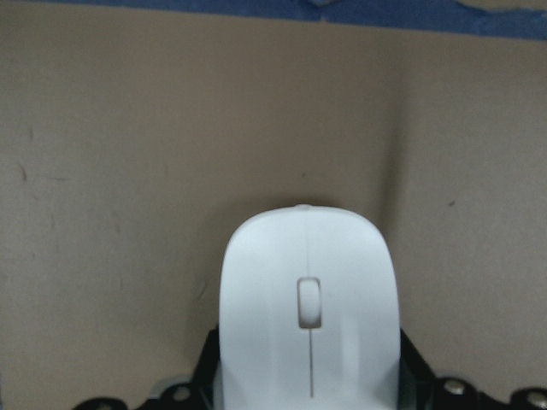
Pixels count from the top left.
Input: Roughly how much farther back than pixel [244, 20] is pixel [83, 331]? In millimetres, please. Just the number.
Output: 26
Input: depth from camera for pixel [195, 84]
In millimetres, please. Just the number.
Output: 130
Input: Determine whether pixel [214, 322] or pixel [339, 253] is closer to the camera.
Output: pixel [339, 253]
Input: What's the camera's distance to pixel [509, 130]? In millimetres, please. Just the number.
Output: 133
Input: How far does pixel [339, 253] sit from pixel [214, 322]? In millimetres, please. Just the number.
Output: 58
Input: Depth reading at pixel [332, 117]? In millimetres, please. Just the number.
Output: 132
